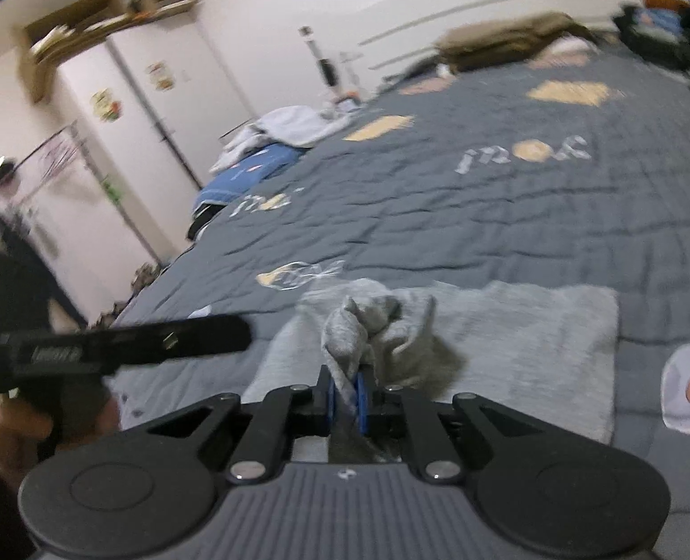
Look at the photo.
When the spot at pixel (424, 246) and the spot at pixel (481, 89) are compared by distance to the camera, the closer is the spot at pixel (424, 246).
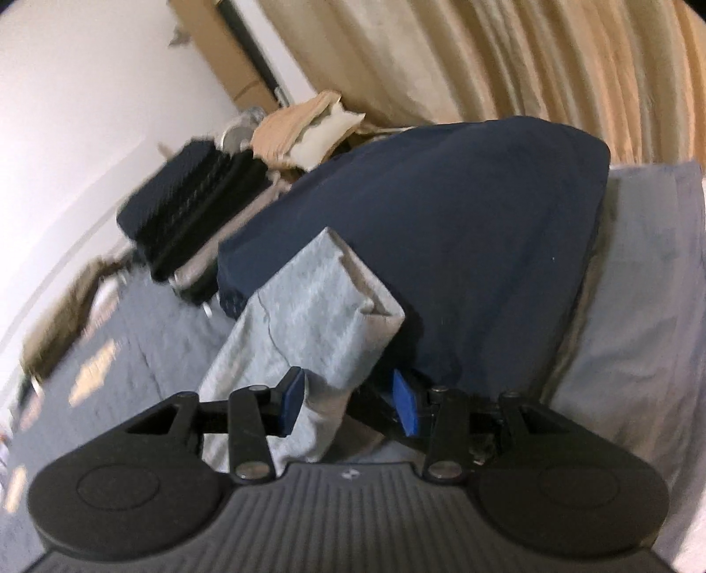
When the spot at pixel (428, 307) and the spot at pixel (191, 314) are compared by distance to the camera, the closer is the spot at pixel (428, 307).
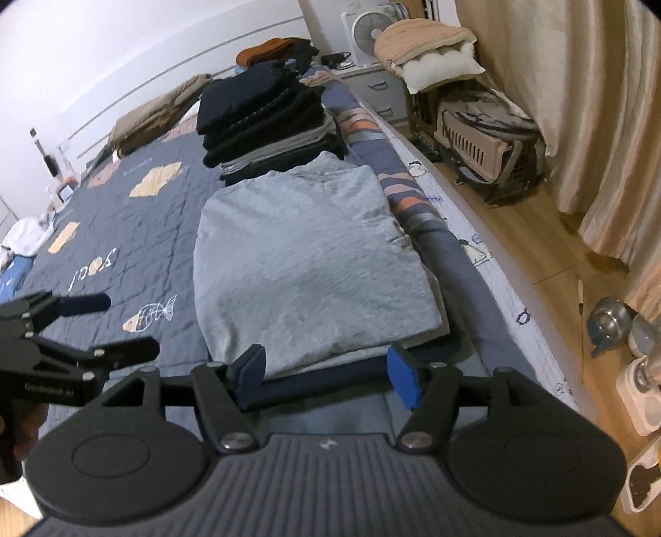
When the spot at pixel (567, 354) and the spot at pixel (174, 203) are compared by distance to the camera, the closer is the spot at pixel (567, 354).
